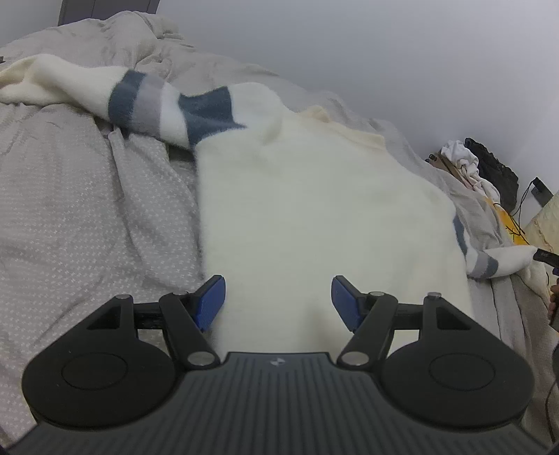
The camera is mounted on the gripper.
Q: So how far is point 498,149 from the bed at pixel 87,217?
A: approximately 157.2 centimetres
Q: So how far is point 222,168 from point 448,312?
A: approximately 21.9 centimetres
Q: So how far is point 74,204 from point 304,173?
A: approximately 26.1 centimetres
Q: So how far is point 433,102 from point 399,278?
A: approximately 103.9 centimetres
Q: Camera distance of the bed at pixel 87,217?
A: approximately 17.9 centimetres
